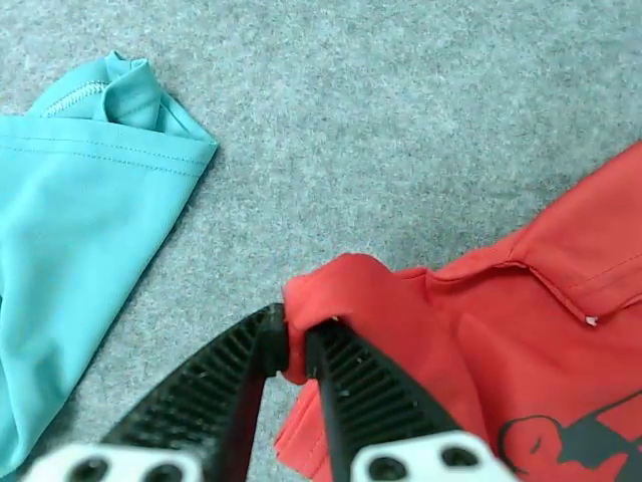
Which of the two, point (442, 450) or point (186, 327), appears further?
point (186, 327)

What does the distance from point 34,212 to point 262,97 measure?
12.3cm

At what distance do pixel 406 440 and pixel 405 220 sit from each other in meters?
0.150

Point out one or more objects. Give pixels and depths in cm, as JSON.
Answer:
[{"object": "red shirt", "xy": [471, 321], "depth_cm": 19.0}, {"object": "teal shirt", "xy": [70, 211], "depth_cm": 21.7}]

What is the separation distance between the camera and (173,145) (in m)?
0.223

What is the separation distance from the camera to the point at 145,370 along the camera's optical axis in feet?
0.727

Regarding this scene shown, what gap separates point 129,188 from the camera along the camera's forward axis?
0.222 m

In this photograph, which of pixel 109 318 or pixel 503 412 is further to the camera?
pixel 109 318

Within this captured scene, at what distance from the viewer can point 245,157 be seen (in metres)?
0.235

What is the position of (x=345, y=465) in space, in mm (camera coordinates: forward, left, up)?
(76, -6, -38)

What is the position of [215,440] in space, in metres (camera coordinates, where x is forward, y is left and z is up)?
(0.080, 0.017, -0.036)

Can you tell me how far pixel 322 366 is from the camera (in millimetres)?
106

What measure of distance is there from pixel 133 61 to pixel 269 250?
0.116m

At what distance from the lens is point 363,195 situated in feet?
0.739

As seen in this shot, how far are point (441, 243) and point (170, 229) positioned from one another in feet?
0.437

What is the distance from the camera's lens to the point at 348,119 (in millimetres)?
233

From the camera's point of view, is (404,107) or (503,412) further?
(404,107)

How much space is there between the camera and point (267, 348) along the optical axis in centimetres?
12.0
